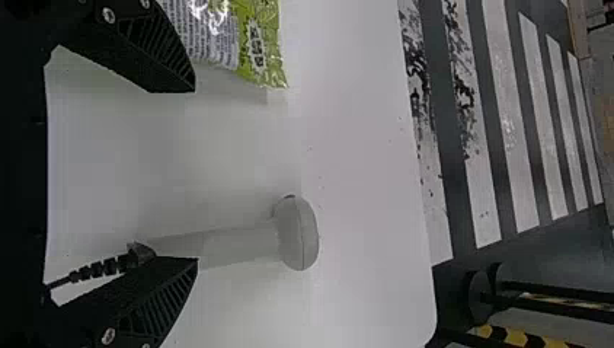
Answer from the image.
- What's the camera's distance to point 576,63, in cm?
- The depth is 469.5 centimetres.
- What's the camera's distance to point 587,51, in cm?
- The depth is 475.3 centimetres.
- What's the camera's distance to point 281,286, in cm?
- The depth is 32.6 centimetres.
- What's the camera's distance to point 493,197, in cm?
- The depth is 235.4 centimetres.
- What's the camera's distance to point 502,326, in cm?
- The depth is 189.1 centimetres.
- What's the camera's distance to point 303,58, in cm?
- The depth is 38.3 centimetres.
